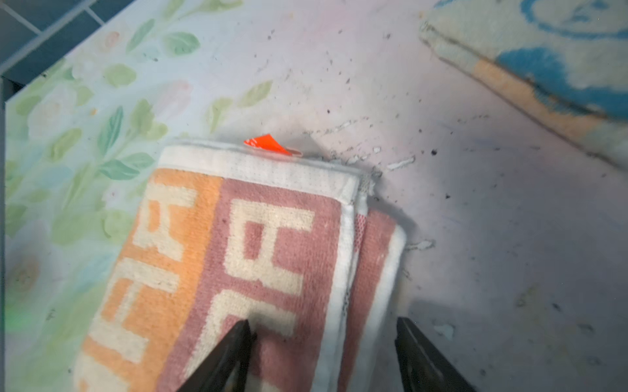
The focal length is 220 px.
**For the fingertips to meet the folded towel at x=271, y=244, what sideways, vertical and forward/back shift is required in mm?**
Getting the fingertips onto the folded towel at x=271, y=244 requires moving 21 mm to the left, 27 mm up and 19 mm forward.

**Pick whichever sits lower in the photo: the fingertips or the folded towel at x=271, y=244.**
In the photo, the fingertips appear lower than the folded towel at x=271, y=244.

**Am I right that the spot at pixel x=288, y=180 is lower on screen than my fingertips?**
No.

